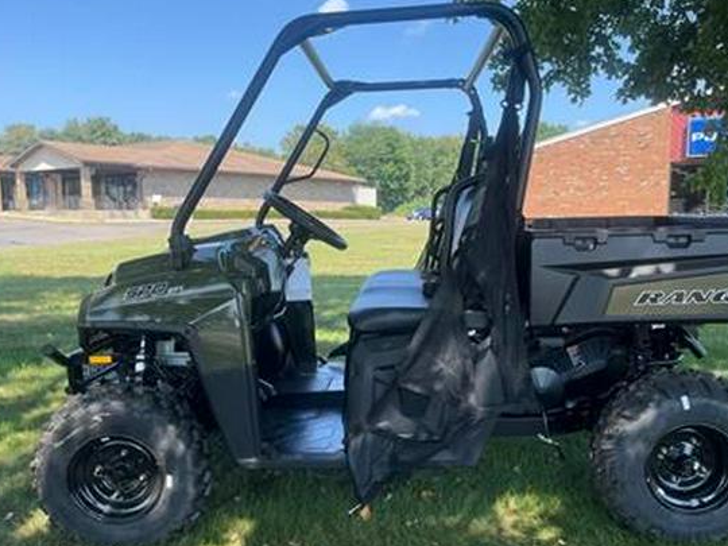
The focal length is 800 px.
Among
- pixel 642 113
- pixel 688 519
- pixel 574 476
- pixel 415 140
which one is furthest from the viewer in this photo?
pixel 415 140

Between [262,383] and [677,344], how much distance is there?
1687 millimetres

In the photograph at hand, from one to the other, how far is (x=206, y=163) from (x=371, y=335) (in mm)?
818

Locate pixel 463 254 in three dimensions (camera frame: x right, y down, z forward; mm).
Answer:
(338, -64, 2733)

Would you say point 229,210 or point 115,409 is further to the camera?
point 229,210

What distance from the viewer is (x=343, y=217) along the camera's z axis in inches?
1702

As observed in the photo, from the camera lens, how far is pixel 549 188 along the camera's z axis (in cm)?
2595

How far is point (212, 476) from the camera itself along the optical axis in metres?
2.97

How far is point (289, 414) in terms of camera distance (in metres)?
3.33

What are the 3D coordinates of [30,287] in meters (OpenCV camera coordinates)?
(-4.13, 0.18, 10.12)

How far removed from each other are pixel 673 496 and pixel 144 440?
1899 mm

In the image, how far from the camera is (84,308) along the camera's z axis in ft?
9.52

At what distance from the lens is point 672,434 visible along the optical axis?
2855 millimetres

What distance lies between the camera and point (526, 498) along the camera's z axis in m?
3.18

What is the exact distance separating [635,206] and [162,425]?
78.8 feet

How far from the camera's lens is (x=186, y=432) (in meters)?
2.85

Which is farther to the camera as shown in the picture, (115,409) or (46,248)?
(46,248)

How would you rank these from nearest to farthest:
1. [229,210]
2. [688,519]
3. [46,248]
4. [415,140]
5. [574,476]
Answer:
[688,519] < [574,476] < [46,248] < [229,210] < [415,140]

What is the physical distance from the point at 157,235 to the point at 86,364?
71.9ft

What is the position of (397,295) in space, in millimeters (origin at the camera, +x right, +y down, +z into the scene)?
(130, 90, 3148)

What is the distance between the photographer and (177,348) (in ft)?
10.1

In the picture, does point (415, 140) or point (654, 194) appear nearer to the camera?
point (654, 194)

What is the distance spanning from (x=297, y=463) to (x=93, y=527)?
2.42 ft
